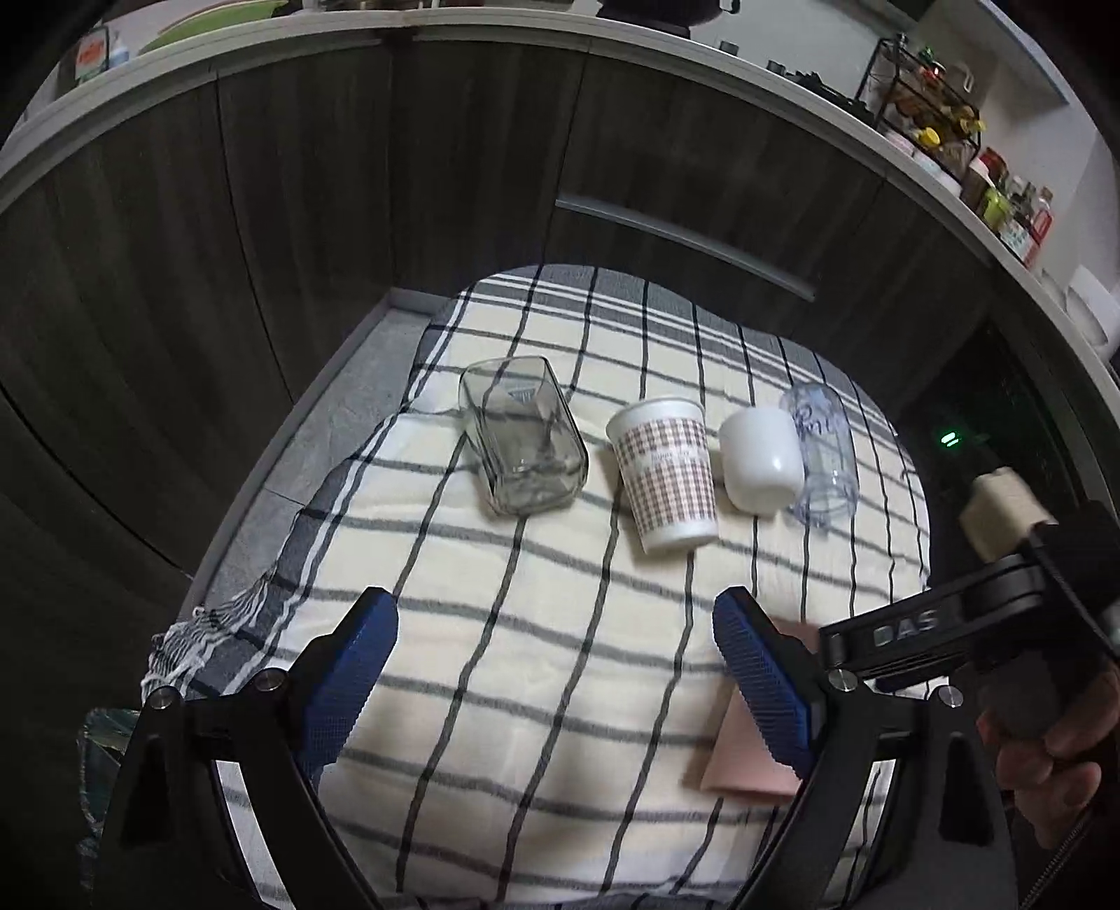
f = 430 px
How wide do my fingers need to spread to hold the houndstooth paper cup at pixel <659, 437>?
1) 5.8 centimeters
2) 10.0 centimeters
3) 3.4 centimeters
1
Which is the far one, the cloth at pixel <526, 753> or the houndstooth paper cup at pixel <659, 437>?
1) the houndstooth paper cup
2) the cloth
1
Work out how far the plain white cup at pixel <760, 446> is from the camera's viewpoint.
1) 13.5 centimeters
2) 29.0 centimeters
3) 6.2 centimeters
2
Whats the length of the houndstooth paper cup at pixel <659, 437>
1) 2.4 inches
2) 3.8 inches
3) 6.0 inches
2
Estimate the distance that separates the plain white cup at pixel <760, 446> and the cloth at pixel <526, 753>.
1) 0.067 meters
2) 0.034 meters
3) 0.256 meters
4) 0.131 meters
3
